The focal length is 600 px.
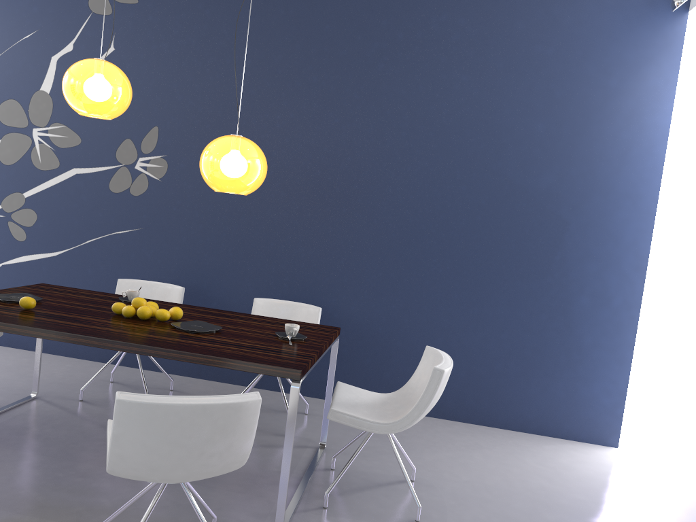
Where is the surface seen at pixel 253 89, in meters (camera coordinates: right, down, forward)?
(-0.75, -1.35, 4.75)

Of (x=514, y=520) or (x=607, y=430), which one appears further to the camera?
(x=607, y=430)

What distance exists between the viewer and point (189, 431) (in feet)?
6.76

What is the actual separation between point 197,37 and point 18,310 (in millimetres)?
2667

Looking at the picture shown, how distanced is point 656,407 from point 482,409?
1.35 metres

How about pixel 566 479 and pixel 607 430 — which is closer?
pixel 566 479

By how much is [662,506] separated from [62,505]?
330 cm

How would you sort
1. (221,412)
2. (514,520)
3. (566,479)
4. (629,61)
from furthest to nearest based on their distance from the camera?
(629,61)
(566,479)
(514,520)
(221,412)

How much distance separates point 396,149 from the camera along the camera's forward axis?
15.2 feet

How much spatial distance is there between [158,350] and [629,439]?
3819 millimetres

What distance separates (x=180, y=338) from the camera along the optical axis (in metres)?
2.99

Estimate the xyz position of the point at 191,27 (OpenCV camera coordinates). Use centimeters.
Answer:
(-124, -185, 479)

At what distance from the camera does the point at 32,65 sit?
5.00m

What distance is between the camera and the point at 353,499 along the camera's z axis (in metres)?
3.19

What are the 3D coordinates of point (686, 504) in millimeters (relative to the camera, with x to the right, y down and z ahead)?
(2048, 1476, 3650)

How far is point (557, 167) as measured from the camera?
4.46 m

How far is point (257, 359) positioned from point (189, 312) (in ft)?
3.42

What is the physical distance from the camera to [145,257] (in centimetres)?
496

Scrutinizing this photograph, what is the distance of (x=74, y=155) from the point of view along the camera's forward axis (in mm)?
4995

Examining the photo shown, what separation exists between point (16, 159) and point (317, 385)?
3.15 m

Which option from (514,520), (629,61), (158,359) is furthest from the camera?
(158,359)

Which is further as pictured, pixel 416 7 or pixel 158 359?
pixel 158 359

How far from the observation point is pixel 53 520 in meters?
2.65
